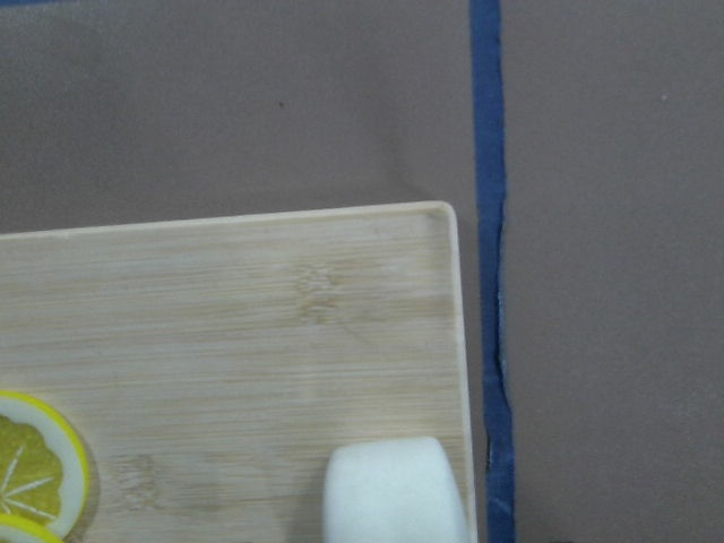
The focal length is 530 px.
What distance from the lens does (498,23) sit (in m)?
0.167

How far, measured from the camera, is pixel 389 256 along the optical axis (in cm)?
16.0

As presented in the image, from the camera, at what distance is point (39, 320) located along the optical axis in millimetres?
165

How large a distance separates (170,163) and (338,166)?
0.183ft

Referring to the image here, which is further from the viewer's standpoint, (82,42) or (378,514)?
(82,42)

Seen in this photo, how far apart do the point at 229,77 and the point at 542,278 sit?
0.122 m

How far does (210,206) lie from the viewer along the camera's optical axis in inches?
6.88

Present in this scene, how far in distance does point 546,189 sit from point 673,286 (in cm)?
5.2

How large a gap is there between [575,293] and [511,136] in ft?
0.181

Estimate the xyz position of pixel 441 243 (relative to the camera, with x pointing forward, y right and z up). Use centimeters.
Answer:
(15.9, 2.4, 0.9)

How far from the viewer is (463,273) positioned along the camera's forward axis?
0.564ft

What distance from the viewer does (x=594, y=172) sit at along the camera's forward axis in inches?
6.67

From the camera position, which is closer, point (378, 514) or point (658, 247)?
point (378, 514)

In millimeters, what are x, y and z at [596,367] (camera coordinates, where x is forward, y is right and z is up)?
(173, 77, -31)

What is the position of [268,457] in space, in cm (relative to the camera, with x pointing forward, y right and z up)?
(16.7, -3.0, -5.8)

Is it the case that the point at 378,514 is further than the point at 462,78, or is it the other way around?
the point at 462,78

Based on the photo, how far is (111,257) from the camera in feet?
0.538

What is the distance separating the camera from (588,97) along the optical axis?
0.168 m

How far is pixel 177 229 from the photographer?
0.535 feet

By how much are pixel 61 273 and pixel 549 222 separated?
15.6 centimetres

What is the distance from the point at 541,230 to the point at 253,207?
0.310 ft
